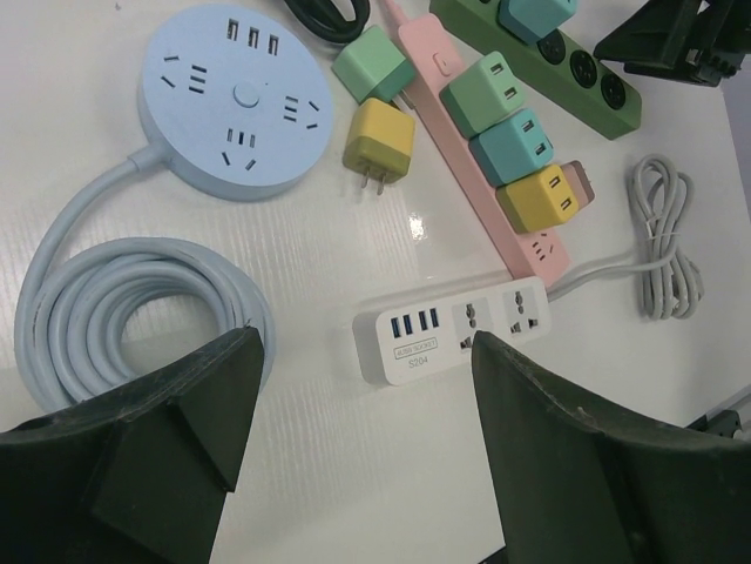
A gripper closing on the white power strip at column 418, row 340 needs an opening of about 0.049 m.
From the camera's viewpoint, the farther of the round blue socket at column 236, row 94 and the white power strip at column 418, row 340 is the white power strip.
